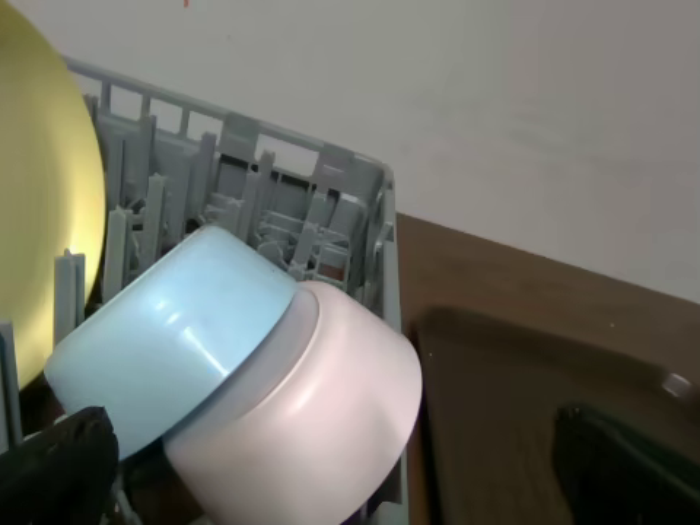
Q: On which side, left or right, of the fingers is the light blue bowl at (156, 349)? Tell me briefly.
A: Left, no doubt.
Q: Tell me the along-axis distance from the gripper's tips to the light blue bowl. Tell me briefly.
A: 2.9 inches in the pointing direction.
